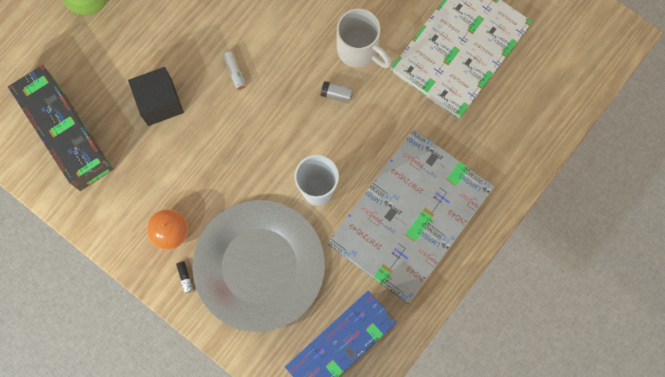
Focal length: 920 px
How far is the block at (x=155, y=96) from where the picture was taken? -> 1.48 metres.
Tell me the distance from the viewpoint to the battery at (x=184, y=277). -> 1.47 metres.
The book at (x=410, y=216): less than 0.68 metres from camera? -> No.
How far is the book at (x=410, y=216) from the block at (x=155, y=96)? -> 0.46 metres.
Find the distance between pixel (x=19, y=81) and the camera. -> 1.49 metres.
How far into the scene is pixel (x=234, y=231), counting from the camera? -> 1.49 metres.
